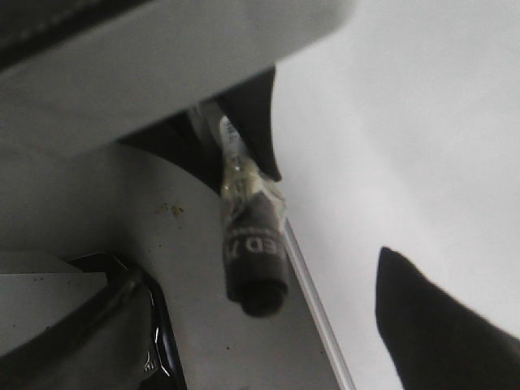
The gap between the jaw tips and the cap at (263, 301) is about 4 mm.
